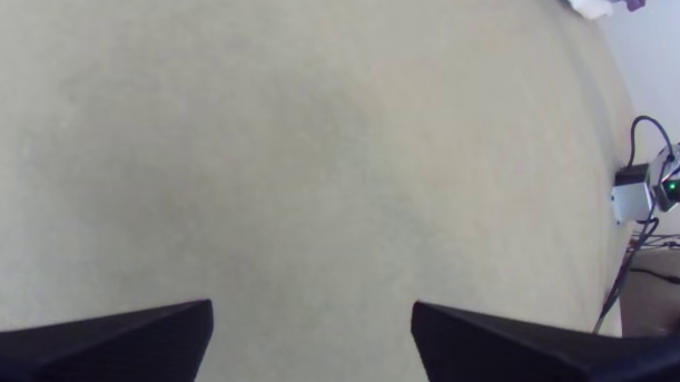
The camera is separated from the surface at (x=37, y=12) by six inches.
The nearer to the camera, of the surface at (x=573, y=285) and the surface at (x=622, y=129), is the surface at (x=573, y=285).
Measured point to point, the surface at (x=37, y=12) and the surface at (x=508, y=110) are fifteen inches apart.
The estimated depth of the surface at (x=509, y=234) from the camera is twelve inches.
